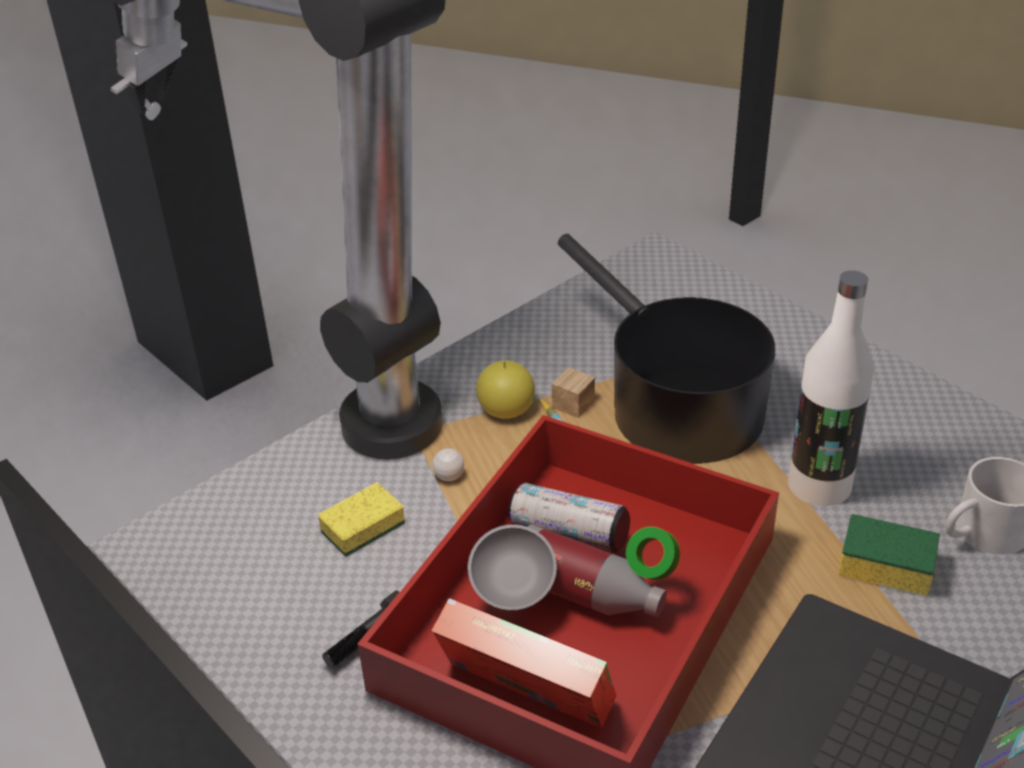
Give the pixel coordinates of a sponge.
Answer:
(889, 554)

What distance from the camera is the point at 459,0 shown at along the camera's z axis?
14.965 feet

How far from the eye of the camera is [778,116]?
4.21 m

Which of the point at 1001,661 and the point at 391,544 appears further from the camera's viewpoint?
the point at 391,544

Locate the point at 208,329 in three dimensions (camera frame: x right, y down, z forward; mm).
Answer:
(-721, -129, 3029)

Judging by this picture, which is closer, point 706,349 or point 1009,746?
point 1009,746

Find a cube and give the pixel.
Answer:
[573,392]

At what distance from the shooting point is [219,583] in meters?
1.45

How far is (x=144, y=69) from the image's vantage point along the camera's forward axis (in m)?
1.60

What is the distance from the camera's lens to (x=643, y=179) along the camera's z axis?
391.0cm

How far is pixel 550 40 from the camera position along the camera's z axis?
452.2 cm

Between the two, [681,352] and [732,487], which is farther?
[681,352]

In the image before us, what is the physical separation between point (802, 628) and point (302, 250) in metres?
2.55

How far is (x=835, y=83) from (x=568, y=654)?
11.145 ft

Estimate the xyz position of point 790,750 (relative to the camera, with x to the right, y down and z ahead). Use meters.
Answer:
(0.271, 0.357, 1.243)

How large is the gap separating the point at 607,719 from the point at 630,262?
84.1 centimetres

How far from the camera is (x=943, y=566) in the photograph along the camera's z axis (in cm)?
144.0

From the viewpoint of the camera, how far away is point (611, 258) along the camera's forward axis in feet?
6.40

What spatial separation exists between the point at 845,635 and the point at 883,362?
19.88 inches
